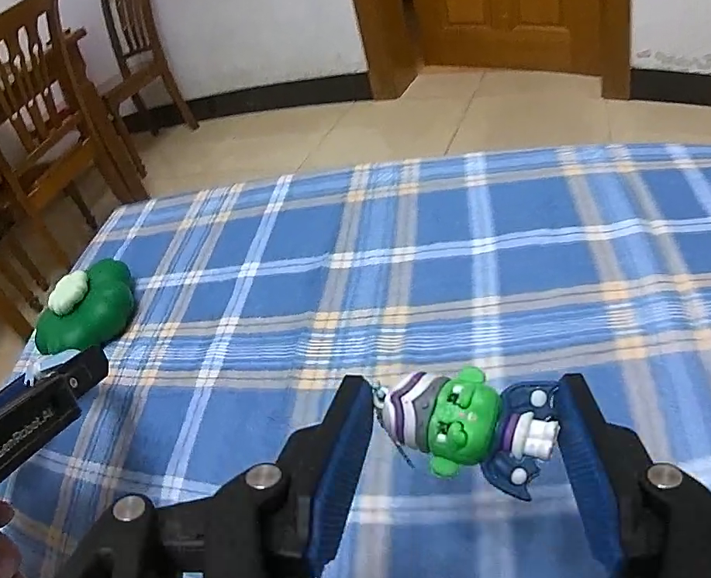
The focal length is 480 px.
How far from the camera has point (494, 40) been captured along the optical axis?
1.688 metres

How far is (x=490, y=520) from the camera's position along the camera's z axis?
0.161 metres

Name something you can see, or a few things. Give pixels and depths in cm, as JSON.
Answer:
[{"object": "tabletop", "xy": [536, 255], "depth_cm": 24.8}]

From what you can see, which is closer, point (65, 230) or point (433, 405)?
point (433, 405)

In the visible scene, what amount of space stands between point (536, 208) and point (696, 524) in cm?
24.8

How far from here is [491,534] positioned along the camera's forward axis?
0.157m

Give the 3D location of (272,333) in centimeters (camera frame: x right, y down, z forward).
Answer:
(-4.7, 2.5, 26.6)

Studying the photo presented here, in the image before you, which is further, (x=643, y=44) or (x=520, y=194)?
(x=643, y=44)

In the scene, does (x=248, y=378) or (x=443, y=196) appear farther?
(x=443, y=196)

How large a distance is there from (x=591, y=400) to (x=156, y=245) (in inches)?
14.32

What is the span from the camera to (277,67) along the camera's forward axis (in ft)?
6.170

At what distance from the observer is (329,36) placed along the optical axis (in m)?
1.691

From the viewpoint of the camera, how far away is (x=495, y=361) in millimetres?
211

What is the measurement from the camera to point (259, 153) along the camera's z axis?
177.0 cm

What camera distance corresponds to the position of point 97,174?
2.180m

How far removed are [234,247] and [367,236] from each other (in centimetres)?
10.2

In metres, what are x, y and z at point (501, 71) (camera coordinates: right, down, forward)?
(0.568, -0.895, 1.741)

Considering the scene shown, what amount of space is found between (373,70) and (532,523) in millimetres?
1840
